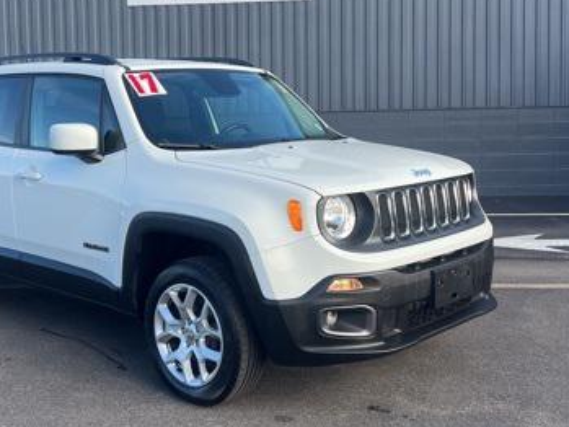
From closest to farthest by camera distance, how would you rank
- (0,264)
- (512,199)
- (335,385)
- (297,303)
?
(297,303), (335,385), (0,264), (512,199)

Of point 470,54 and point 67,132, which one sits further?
point 470,54

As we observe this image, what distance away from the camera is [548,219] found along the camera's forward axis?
10.8 m

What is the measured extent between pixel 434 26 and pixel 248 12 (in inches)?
121

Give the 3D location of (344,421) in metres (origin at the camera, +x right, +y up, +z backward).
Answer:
(0.30, -1.05, -4.09)

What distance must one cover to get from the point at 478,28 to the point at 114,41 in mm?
6037

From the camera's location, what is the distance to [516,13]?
41.6ft

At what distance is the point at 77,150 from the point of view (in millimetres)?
4411

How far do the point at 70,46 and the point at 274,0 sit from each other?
3549mm

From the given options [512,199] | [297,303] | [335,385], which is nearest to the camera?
[297,303]

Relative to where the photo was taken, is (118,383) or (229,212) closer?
(229,212)

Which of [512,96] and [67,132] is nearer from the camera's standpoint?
[67,132]

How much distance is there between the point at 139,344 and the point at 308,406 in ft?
4.87

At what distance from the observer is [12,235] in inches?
207

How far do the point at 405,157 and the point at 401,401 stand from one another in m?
1.37

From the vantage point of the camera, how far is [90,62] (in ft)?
16.3

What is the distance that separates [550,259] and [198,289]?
5065mm

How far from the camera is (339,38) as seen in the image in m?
12.8

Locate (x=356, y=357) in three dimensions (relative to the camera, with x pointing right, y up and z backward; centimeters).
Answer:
(34, -69, -387)

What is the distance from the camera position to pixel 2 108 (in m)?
5.48

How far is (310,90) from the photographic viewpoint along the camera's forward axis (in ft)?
42.3

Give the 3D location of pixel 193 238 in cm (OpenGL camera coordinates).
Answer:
(-48, -13, -412)

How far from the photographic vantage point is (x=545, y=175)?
12912mm
